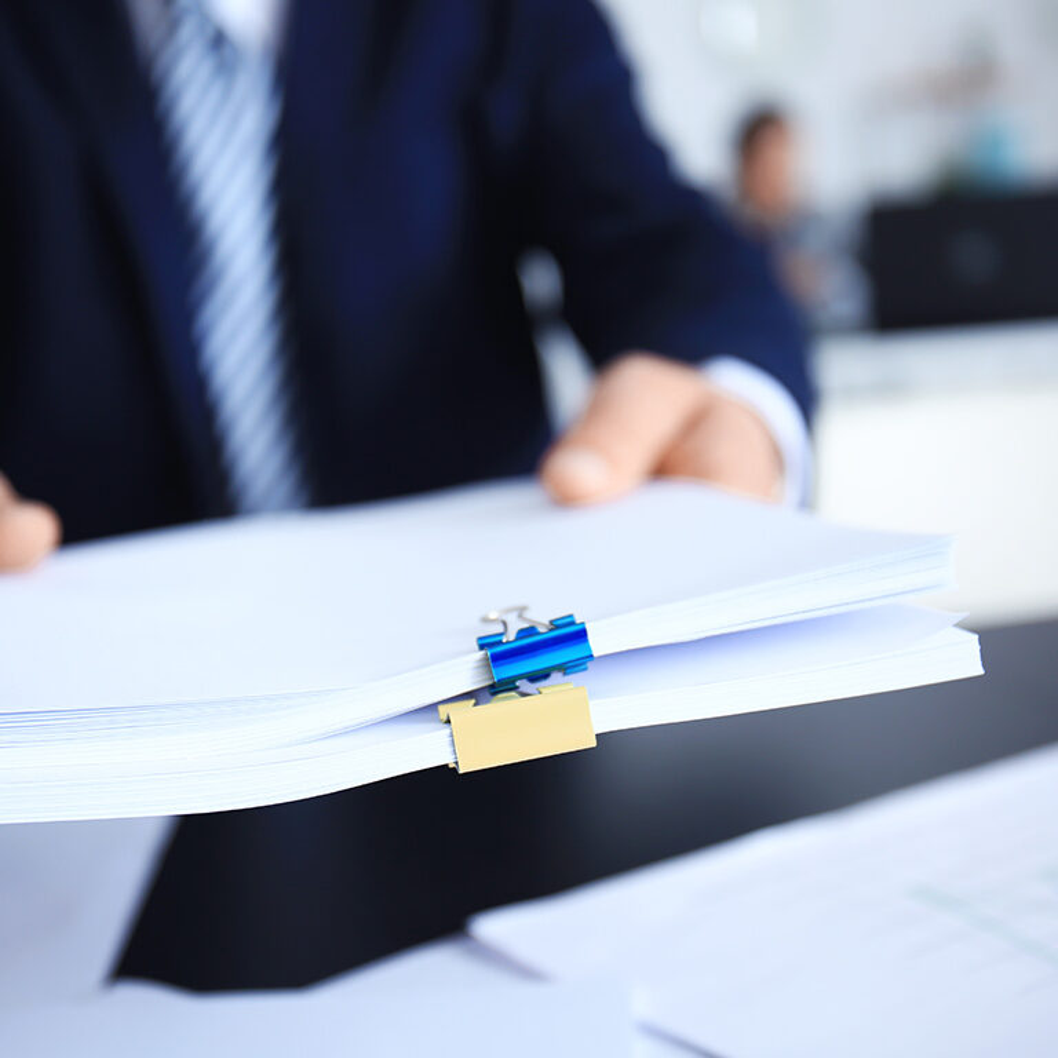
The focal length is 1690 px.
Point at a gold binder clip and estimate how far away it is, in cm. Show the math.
Location: (520, 726)
Endpoints: (452, 736), (590, 715)
Apparent size = sqrt((590 - 452)**2 + (736 - 715)**2) = 140 px
Real size ~ 3.1 cm
Depth = focal length * real size / apparent size = 1690 * 3.1 / 140 = 37.4 cm
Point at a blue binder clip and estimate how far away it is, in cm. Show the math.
Location: (533, 648)
Endpoints: (482, 649), (590, 644)
Apparent size = sqrt((590 - 482)**2 + (649 - 644)**2) = 108 px
Real size ~ 2.5 cm
Depth = focal length * real size / apparent size = 1690 * 2.5 / 108 = 39.1 cm
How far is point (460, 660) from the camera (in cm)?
38.9
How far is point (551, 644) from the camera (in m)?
0.389
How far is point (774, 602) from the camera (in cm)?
40.5
